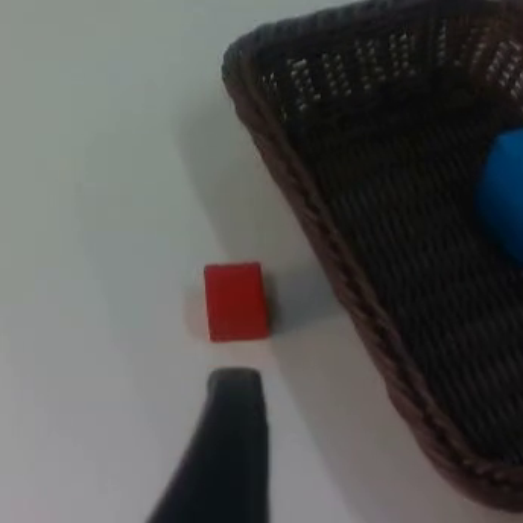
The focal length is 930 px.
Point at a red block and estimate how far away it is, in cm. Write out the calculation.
Location: (233, 286)
Edges: (233, 264), (239, 340)
Span in pixels = sqrt((239 - 233)^2 + (340 - 264)^2) = 76 px
Physical span: about 3.8 cm
Distance from the camera = focal length * physical span / span in pixels = 930 * 3.8 / 76 = 46.5 cm
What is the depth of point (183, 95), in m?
0.594
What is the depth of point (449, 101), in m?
0.563
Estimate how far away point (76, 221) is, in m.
0.526
